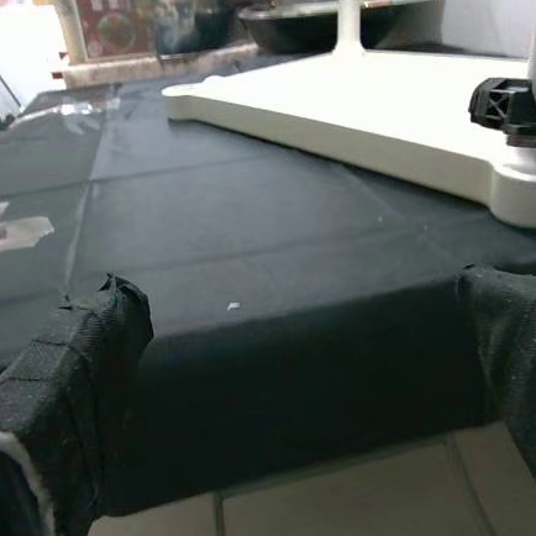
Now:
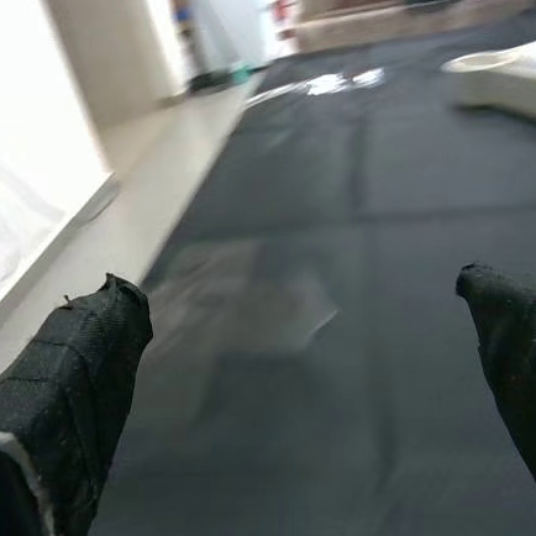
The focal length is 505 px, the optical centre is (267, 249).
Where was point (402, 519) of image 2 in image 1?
[73, 283]
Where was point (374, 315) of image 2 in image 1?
[81, 221]
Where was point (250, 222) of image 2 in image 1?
[5, 190]
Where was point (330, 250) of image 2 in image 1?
[61, 198]
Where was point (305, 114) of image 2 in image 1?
[60, 128]
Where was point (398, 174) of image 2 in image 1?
[117, 158]
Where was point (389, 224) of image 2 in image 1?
[103, 182]
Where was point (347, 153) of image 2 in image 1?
[86, 149]
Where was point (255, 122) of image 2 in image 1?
[17, 135]
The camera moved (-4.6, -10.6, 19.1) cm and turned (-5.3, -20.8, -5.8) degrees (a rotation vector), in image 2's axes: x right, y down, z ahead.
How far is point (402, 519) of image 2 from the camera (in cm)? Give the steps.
Same point in image 1: (73, 283)
Lens distortion: small
With the camera's turn undone = (73, 283) rotated by (5.3, 20.8, 5.8) degrees = (265, 226)
Shift in y = 226 - 519 = -293 px
Pixels from centre = 226 - 249 = -23 px
Depth = (focal length * move down - pixels from centre * move ahead) / shift = (505 * (-10.6) - (-23) * 19.1) / (-293) = (-5353 - (-439.3)) / (-293) = -4913.7 / (-293) = 16.8 cm
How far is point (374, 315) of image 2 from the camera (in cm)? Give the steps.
Same point in image 1: (81, 221)
Lens distortion: small
With the camera's turn undone = (81, 221) rotated by (5.3, 20.8, 5.8) degrees = (277, 168)
Shift in y = 168 - 315 = -147 px
Pixels from centre = 168 - 249 = -81 px
Depth = (focal length * move down - pixels from centre * move ahead) / shift = (505 * (-10.6) - (-81) * 19.1) / (-147) = (-5353 - (-1547.1)) / (-147) = -3805.9 / (-147) = 25.9 cm
